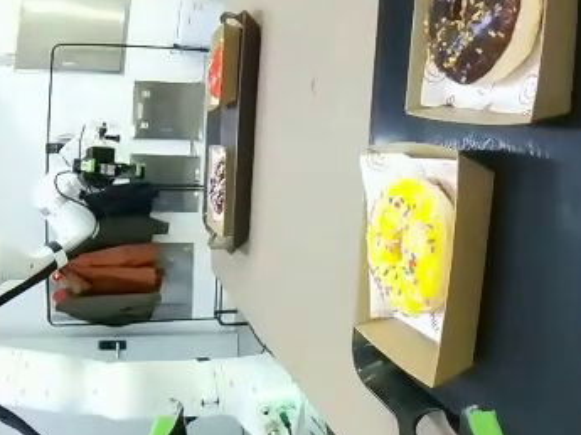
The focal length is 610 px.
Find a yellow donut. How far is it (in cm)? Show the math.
Position in the image: (411, 223)
Opposite edges: (401, 312), (415, 179)
Apparent size = √((415 − 401)² + (312 − 179)²) = 134 px
True size ≈ 9.2 cm
Distance from the camera = focal length × true size ÷ apparent size = 610 × 9.2 ÷ 134 = 41.9 cm
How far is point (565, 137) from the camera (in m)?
0.300
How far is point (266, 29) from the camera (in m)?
0.858
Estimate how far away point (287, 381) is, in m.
1.141
